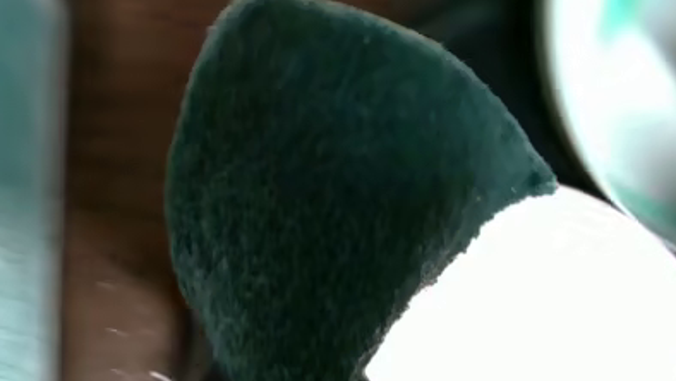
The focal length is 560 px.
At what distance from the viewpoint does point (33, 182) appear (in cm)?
16.1

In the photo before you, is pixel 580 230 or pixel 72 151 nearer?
pixel 72 151

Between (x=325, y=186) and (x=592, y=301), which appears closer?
(x=325, y=186)

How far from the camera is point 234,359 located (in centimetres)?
7.3

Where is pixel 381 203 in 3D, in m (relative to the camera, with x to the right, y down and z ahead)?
(0.006, 0.002, 0.077)

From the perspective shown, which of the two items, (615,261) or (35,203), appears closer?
(35,203)

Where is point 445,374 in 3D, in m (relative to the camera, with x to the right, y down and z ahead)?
(0.035, 0.062, 0.191)

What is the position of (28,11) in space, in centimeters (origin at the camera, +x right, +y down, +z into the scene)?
(-9.7, -5.6, 16.5)

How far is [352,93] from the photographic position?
0.255ft

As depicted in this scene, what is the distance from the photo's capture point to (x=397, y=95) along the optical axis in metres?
0.08

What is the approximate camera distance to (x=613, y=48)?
0.22 metres

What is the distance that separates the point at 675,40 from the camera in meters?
0.23

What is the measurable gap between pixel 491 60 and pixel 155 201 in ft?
0.43

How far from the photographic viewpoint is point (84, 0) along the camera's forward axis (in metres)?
0.17

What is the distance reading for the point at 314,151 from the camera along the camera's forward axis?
0.249ft

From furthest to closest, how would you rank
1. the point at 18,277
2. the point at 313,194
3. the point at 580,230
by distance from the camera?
the point at 580,230, the point at 18,277, the point at 313,194

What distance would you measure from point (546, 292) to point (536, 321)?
0.01 meters

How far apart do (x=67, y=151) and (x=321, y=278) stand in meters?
0.13

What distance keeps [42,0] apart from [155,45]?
0.04 metres

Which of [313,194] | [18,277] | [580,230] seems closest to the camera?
[313,194]

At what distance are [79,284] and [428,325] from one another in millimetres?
113

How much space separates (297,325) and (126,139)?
4.90 inches

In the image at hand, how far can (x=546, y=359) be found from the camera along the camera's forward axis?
202 mm
